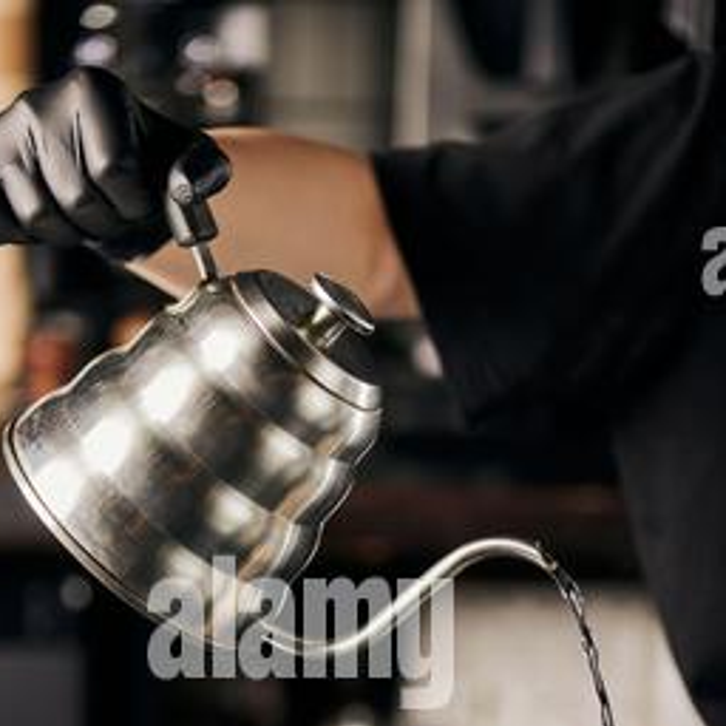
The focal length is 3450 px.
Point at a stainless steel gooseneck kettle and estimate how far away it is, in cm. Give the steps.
Pixel: (216, 443)
Edges: (52, 528), (370, 364)
Size in the image = sqrt((370 - 52)^2 + (528 - 364)^2) = 358 px
Physical size: about 14.9 cm
Depth = focal length * physical size / size in the image = 3450 * 14.9 / 358 = 143.6 cm
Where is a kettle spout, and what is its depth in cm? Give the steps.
Pixel: (412, 596)
Edges: (279, 650), (537, 543)
Size in the image = sqrt((537 - 279)^2 + (650 - 543)^2) = 279 px
Physical size: about 12.3 cm
Depth = focal length * physical size / size in the image = 3450 * 12.3 / 279 = 152.1 cm
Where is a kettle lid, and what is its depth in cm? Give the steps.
Pixel: (316, 330)
Edges: (239, 273), (378, 389)
Size in the image = sqrt((378 - 239)^2 + (389 - 273)^2) = 181 px
Physical size: about 7.5 cm
Depth = focal length * physical size / size in the image = 3450 * 7.5 / 181 = 143.0 cm
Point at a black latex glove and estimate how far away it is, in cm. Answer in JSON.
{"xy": [80, 168], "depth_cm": 151.8}
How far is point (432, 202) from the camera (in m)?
1.956
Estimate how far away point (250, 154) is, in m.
1.932
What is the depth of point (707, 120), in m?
1.960
